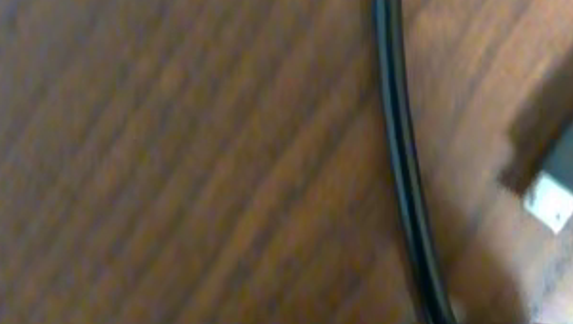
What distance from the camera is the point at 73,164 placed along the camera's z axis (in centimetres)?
10.1

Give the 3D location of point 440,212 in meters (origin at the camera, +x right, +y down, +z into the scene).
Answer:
(0.024, 0.008, 0.095)

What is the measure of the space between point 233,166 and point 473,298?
0.043m

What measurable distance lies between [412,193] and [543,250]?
0.023 metres

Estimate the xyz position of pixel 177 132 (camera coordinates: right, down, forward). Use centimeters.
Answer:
(-1.7, -0.5, 10.0)

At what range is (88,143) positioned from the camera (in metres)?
0.101

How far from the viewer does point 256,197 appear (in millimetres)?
98

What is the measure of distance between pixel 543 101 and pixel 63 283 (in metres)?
0.081

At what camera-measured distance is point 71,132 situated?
10.1 cm

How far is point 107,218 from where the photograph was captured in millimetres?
101

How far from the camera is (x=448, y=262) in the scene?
0.312 ft

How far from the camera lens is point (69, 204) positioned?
102 mm

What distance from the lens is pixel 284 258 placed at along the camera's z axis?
0.098m

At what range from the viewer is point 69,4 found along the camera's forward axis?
0.331 feet

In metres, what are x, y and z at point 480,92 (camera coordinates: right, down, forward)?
(0.030, -0.011, 0.094)

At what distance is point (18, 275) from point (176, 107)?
0.121 feet

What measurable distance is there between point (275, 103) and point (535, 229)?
4.6 centimetres
